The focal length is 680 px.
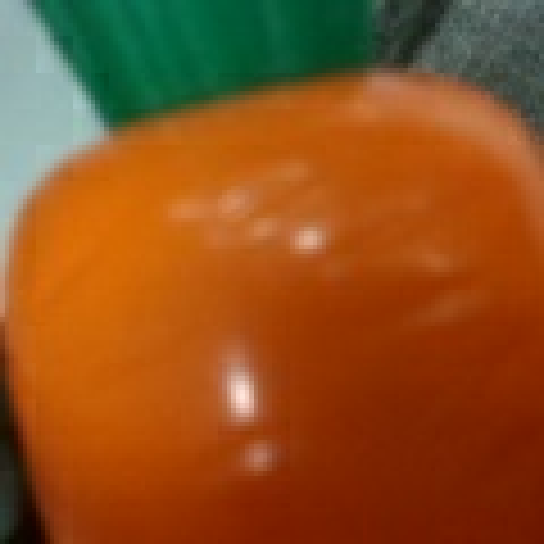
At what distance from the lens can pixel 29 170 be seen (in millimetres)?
273

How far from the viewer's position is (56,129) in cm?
26.6

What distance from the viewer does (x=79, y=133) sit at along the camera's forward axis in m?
0.267

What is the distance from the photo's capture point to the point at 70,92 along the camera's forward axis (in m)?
0.262

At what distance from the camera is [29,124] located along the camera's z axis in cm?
26.6

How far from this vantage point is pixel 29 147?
26.9cm

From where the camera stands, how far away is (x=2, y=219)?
0.282m
